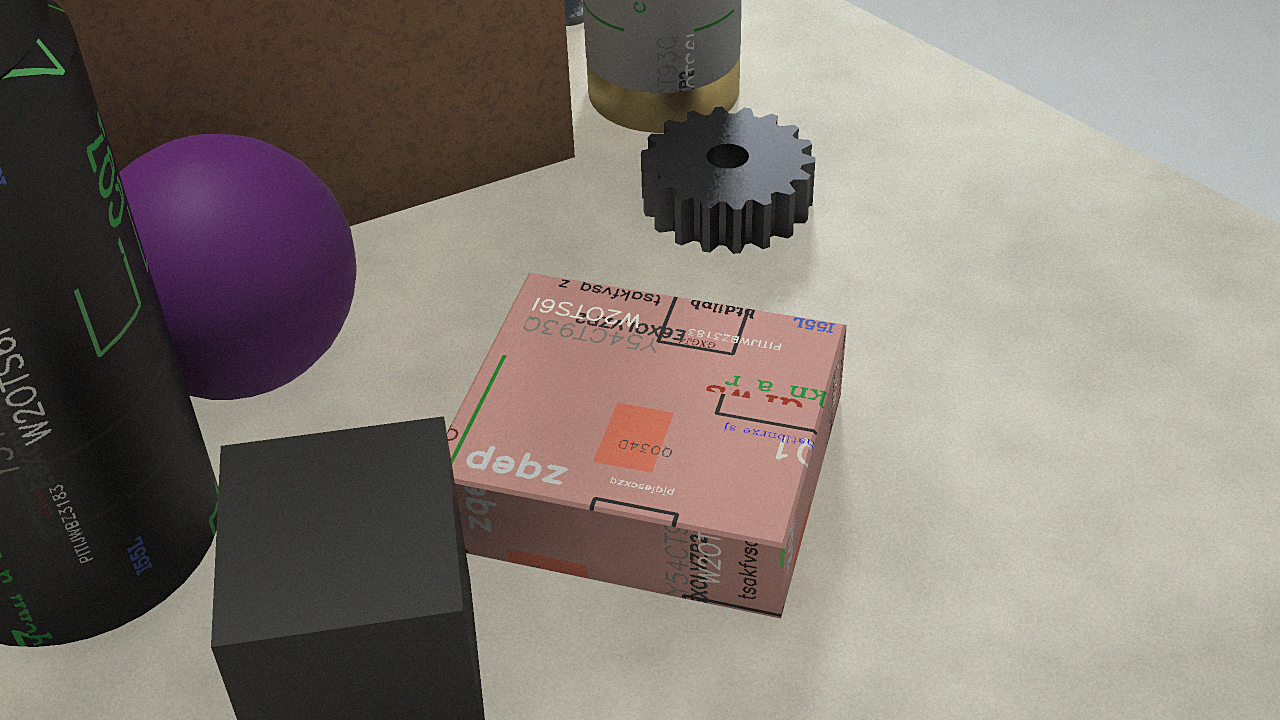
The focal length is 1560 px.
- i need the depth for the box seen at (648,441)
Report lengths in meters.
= 0.36
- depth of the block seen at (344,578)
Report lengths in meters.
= 0.30
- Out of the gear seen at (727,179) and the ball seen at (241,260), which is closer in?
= ball
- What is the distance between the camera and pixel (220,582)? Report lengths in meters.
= 0.30
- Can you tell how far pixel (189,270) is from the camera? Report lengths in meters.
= 0.36
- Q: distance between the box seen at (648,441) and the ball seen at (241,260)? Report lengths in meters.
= 0.10
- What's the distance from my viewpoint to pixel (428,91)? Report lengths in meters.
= 0.45
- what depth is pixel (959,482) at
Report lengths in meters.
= 0.38
